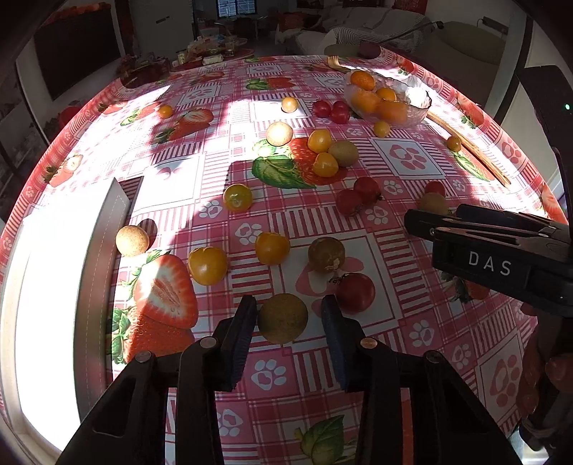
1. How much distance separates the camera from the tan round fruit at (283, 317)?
0.106 m
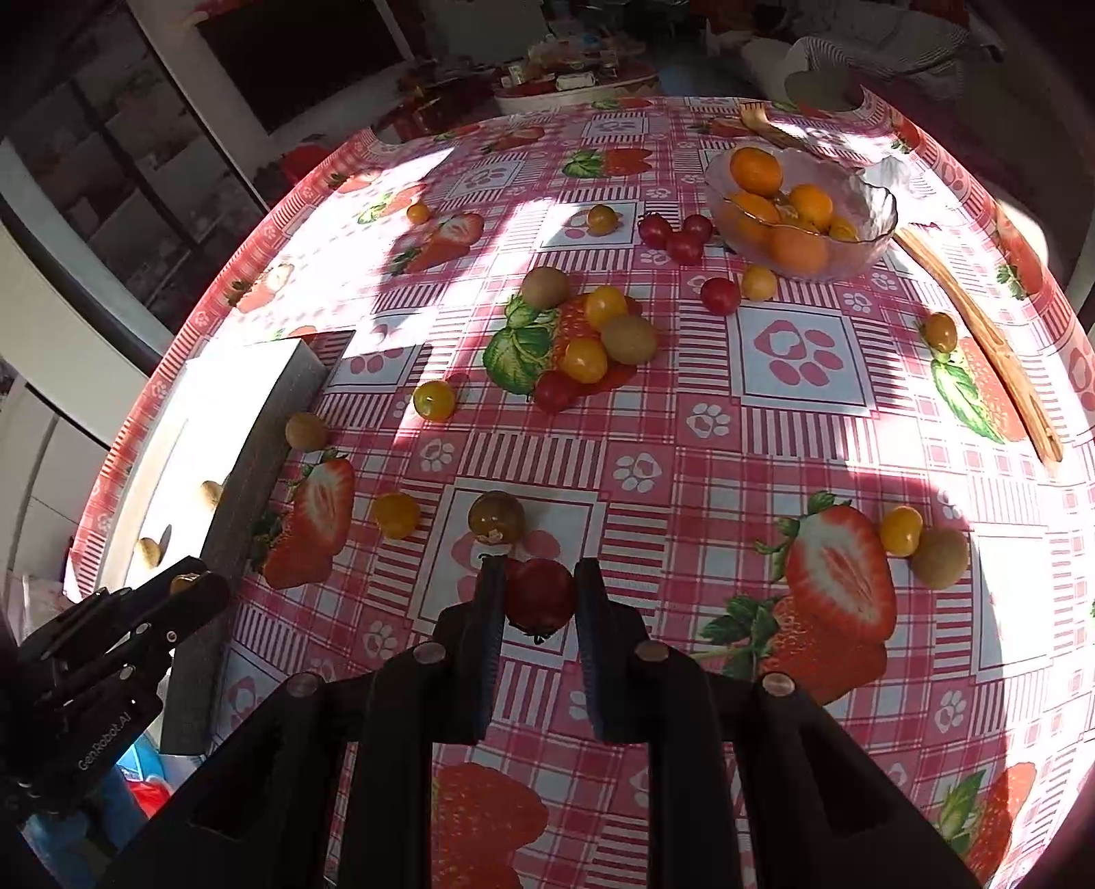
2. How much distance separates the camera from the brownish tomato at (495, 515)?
0.159 m
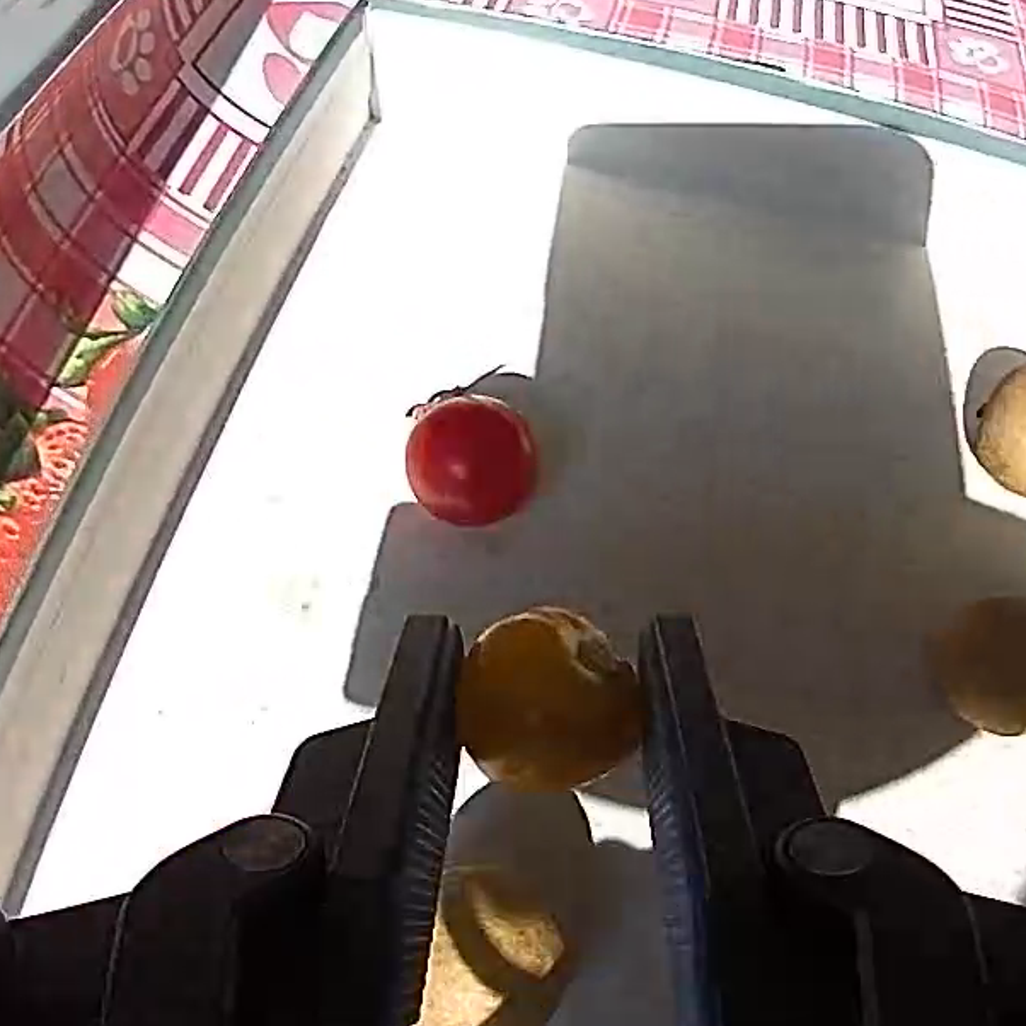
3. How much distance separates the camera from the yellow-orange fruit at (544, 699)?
0.111 m
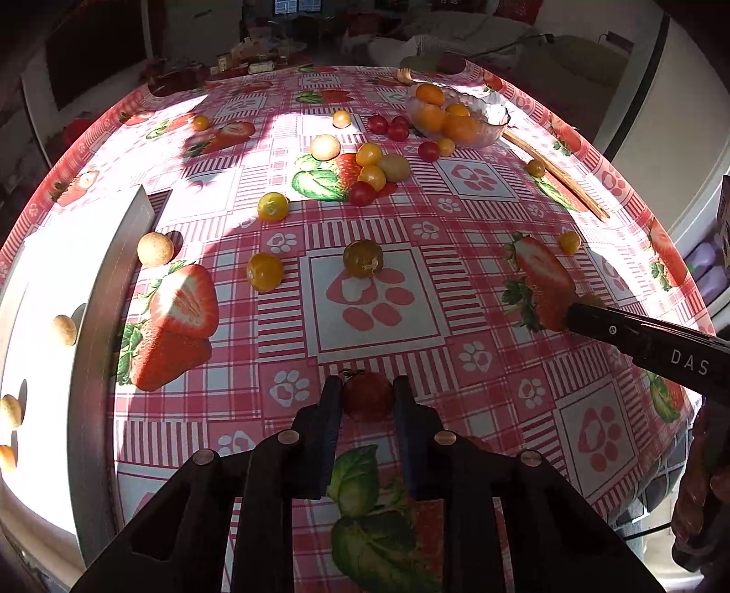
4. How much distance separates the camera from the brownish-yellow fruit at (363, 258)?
0.147 m
